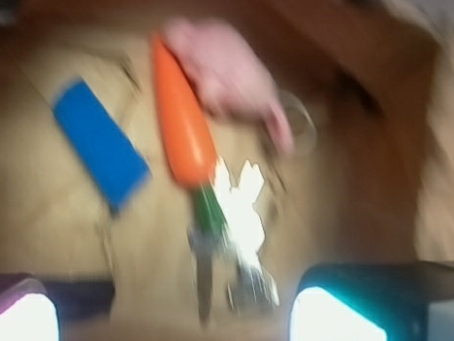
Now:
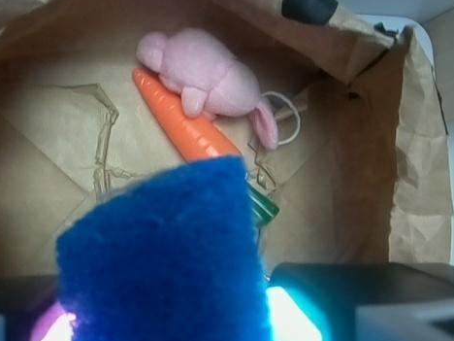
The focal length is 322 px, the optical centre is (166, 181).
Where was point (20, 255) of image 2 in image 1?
[10, 219]
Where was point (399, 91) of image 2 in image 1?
[432, 76]
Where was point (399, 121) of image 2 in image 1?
[432, 103]
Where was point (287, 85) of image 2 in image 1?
[304, 91]
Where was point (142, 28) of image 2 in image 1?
[177, 10]
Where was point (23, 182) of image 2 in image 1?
[29, 141]
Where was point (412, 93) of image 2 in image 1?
[446, 77]
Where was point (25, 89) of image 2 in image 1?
[49, 49]
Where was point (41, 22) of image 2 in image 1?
out of view
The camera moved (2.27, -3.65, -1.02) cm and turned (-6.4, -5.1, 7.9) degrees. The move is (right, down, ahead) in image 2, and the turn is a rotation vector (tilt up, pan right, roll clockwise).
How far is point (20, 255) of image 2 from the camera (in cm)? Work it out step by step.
In image 1: (10, 219)
Lens distortion: small
Corrected for the turn = (10, 219) rotated by (6.4, 5.1, -7.9) degrees = (49, 200)
Parallax in y = 200 - 255 = -55 px
Pixels from centre = 200 - 181 = 19 px
Depth = (focal length * move down - pixels from centre * move ahead) / parallax = (322 * (-3.65) - 19 * (-1.02)) / (-55) = (-1175.3 - (-19.38)) / (-55) = -1155.92 / (-55) = 21.0 cm
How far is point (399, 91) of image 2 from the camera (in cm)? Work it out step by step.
In image 1: (432, 76)
Lens distortion: too large to triangulate
Depth by eye ~ 11.5 cm
